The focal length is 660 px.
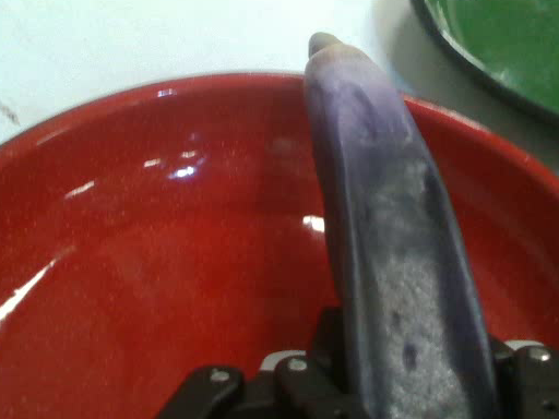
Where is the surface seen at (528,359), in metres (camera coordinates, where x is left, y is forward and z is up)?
(-0.050, 0.133, -0.030)

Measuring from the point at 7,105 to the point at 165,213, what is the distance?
102mm

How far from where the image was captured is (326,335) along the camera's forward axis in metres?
0.162

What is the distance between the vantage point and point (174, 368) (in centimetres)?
21.5

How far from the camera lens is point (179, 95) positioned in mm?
250

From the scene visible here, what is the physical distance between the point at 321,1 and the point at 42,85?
0.151 metres

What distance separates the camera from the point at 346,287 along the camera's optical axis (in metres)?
0.154

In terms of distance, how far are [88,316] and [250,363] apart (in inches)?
2.28

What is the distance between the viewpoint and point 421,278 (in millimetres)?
152

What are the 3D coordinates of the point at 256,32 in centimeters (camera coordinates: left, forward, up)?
(1.2, 33.7, 9.0)

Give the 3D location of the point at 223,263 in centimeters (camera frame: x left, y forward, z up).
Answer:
(2.1, 24.2, -2.0)

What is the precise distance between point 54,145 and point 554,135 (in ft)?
0.678

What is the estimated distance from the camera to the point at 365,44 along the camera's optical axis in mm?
334

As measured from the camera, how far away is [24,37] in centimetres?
32.7

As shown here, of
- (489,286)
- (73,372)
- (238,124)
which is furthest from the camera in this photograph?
(238,124)

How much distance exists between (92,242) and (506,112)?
189 millimetres

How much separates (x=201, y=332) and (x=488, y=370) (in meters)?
0.109

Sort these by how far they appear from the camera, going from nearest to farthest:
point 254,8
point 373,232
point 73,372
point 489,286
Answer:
point 373,232
point 73,372
point 489,286
point 254,8

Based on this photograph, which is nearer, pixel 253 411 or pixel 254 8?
pixel 253 411

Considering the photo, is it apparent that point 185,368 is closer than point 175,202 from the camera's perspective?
Yes

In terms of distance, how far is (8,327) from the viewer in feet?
0.711

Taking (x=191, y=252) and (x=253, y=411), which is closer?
(x=253, y=411)

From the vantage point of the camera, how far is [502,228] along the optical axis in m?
0.240
